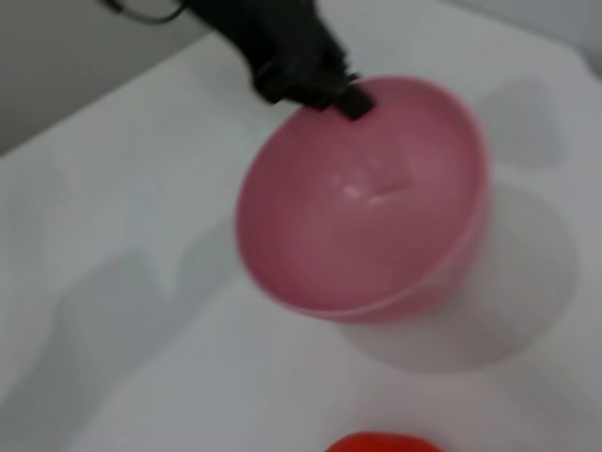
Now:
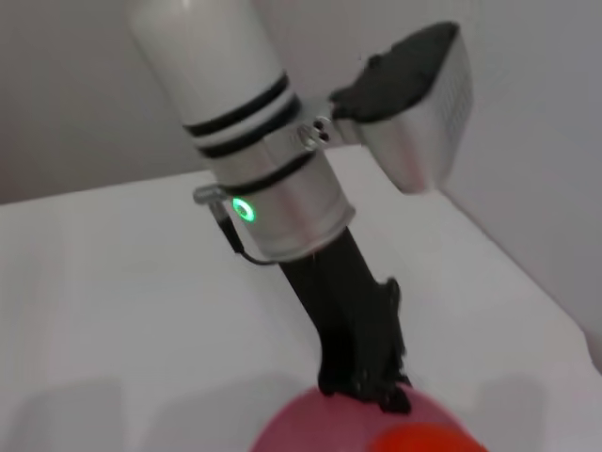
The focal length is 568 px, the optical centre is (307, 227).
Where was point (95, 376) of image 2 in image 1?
[105, 268]
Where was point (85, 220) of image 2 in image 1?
[64, 144]
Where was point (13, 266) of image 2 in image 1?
[11, 205]
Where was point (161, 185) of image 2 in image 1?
[127, 86]
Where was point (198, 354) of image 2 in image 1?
[196, 217]
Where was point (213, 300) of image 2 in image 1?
[199, 167]
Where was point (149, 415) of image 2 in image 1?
[161, 283]
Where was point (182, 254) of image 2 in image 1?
[160, 138]
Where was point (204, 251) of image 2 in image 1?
[181, 128]
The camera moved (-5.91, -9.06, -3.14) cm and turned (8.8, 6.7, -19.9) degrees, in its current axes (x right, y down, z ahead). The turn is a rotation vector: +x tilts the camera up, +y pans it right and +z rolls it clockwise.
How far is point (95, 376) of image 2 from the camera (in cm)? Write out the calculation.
Match in image 1: (105, 268)
Lens distortion: small
Without the rotation = (105, 268) rotated by (-8.8, -6.7, 19.9) degrees = (7, 271)
Disparity in y = 271 − 376 = -105 px
Pixels from centre = 271 − 227 = 44 px
Depth = (focal length × move down − pixels from centre × move ahead) ÷ disparity = (568 × (-9.06) − 44 × (-3.14)) ÷ (-105) = (-5146.08 − (-138.16)) ÷ (-105) = -5007.92 ÷ (-105) = 47.7 cm
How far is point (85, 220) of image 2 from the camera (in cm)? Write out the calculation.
Match in image 1: (64, 144)
Lens distortion: small
Without the rotation = (64, 144) rotated by (-8.8, -6.7, 19.9) degrees = (19, 136)
Disparity in y = 136 − 220 = -84 px
Pixels from centre = 136 − 227 = -91 px
Depth = (focal length × move down − pixels from centre × move ahead) ÷ disparity = (568 × (-9.06) − (-91) × (-3.14)) ÷ (-84) = (-5146.08 − 285.74) ÷ (-84) = -5431.82 ÷ (-84) = 64.7 cm
